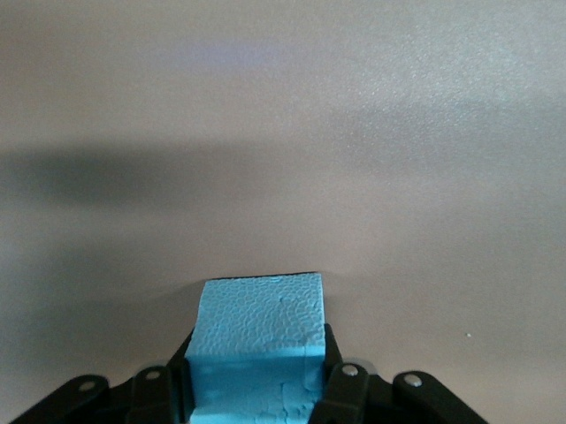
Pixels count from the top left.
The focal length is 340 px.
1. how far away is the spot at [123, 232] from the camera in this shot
173 mm or so.
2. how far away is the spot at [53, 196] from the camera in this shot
169 mm or so.
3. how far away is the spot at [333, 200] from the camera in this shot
167 mm or so.
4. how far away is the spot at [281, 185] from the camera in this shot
166 mm or so.
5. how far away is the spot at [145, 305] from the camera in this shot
183 mm or so.
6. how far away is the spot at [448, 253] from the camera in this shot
173 mm or so.
